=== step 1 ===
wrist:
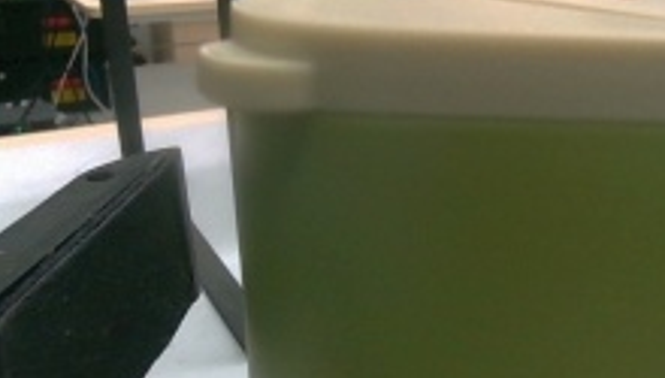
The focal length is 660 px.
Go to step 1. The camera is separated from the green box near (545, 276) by 5 cm.
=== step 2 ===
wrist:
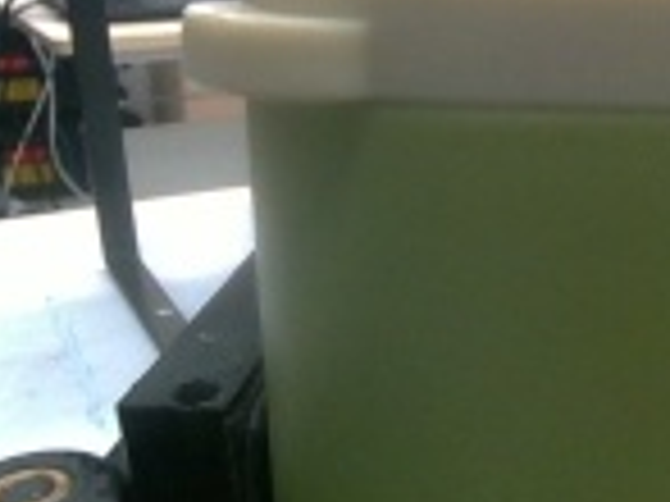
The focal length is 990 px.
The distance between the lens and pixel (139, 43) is 123 cm.
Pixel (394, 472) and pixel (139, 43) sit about 122 cm from each other.
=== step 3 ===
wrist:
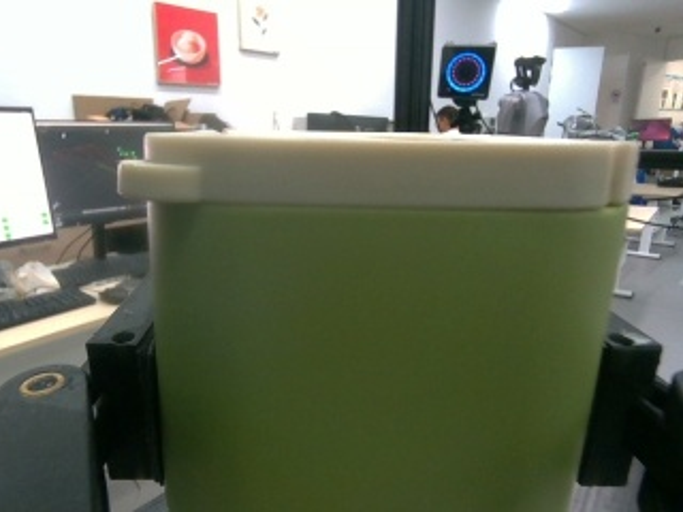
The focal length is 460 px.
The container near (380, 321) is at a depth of 6 cm.
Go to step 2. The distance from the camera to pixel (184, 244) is 41 cm.
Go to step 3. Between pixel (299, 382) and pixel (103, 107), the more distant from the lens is pixel (103, 107).
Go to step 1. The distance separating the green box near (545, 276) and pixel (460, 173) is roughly 1 cm.
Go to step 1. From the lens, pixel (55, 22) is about 260 cm away.
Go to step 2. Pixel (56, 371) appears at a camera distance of 31 cm.
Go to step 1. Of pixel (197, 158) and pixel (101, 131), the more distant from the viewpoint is pixel (101, 131).
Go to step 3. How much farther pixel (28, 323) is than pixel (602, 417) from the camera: 97 cm.
